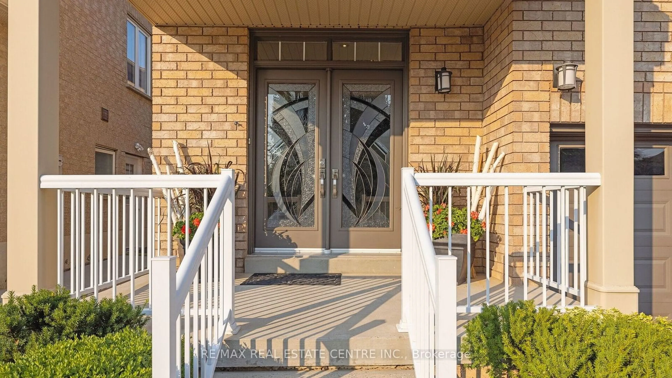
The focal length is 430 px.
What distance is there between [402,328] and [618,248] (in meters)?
1.30

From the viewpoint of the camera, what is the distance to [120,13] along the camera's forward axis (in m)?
6.91

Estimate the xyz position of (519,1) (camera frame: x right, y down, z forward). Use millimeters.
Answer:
(1636, -1672, 3811)

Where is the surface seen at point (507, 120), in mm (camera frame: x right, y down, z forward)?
(1569, -624, 3908)

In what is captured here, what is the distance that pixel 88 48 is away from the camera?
19.9ft

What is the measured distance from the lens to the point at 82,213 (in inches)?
103

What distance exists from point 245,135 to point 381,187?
1550mm

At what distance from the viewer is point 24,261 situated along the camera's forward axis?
247cm

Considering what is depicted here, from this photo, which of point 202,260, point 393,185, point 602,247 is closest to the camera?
point 202,260

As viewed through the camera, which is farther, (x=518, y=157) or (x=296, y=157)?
(x=296, y=157)

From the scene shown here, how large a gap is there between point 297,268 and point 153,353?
2.94 meters

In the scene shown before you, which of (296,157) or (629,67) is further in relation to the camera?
(296,157)

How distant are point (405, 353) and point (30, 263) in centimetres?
222

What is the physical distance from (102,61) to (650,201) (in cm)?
712

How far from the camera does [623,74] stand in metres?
2.45

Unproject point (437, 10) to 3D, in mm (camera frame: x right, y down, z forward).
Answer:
(965, -1698, 4070)

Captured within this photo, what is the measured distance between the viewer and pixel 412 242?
2373mm

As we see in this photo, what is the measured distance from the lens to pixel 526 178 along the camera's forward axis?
8.21 feet

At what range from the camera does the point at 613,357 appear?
5.57 ft

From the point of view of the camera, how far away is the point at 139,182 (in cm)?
248

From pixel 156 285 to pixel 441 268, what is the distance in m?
0.96

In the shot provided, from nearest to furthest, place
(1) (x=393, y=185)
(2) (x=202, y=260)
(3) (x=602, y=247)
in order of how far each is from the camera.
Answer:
1. (2) (x=202, y=260)
2. (3) (x=602, y=247)
3. (1) (x=393, y=185)
